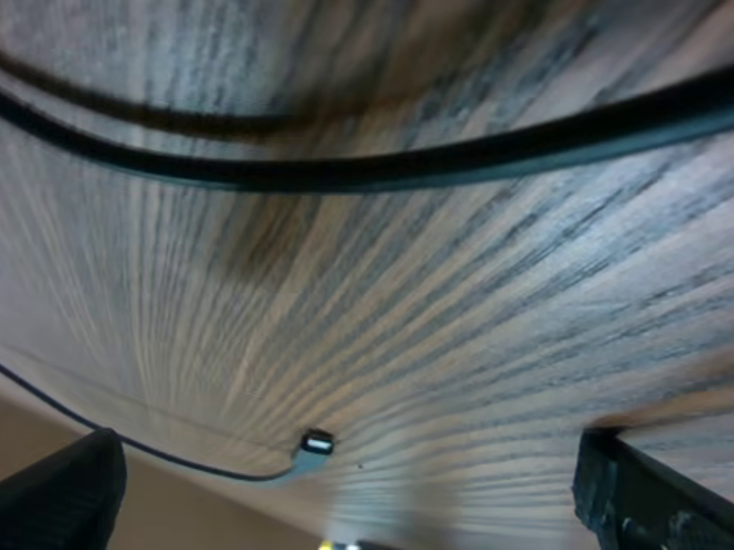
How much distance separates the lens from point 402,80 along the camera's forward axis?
0.044 m

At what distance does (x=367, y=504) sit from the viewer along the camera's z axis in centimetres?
29.0

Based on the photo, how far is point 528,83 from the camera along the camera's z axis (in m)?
0.040

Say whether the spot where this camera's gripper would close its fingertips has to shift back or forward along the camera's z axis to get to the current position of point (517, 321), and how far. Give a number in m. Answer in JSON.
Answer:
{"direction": "back", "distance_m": 0.026}

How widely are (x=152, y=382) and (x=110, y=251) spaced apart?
4.56 inches

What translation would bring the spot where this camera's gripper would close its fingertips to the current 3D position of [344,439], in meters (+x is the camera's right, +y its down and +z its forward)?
(-0.006, 0.020, 0.071)

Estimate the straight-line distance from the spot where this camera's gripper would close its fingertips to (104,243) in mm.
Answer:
64

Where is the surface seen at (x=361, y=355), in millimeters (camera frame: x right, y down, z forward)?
(-1, 16, 97)

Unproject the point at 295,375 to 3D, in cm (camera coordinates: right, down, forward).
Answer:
(-1.8, 2.5, 12.4)

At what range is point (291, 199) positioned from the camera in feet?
0.206

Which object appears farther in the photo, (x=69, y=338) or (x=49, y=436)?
(x=49, y=436)

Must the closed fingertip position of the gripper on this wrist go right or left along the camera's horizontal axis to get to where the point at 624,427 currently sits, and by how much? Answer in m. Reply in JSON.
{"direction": "right", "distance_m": 0.048}

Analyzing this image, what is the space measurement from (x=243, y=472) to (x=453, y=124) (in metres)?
0.398

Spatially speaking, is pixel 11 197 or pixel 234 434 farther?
pixel 234 434

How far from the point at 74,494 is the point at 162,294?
0.143 feet

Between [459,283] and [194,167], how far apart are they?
0.038 meters

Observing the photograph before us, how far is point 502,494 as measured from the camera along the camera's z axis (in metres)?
0.159

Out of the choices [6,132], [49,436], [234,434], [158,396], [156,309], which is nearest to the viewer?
[6,132]

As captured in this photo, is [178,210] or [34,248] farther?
[34,248]

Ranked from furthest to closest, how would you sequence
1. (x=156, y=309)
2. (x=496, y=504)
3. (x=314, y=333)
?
(x=496, y=504)
(x=156, y=309)
(x=314, y=333)

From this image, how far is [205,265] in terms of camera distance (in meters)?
0.088

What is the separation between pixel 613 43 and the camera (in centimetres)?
3.5

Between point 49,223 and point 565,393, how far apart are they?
0.101 meters

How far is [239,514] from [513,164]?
1123 mm

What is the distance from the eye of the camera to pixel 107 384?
0.797ft

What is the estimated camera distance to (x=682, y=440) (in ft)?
0.280

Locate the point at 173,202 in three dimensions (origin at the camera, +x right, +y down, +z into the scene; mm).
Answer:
(-29, -11, 73)
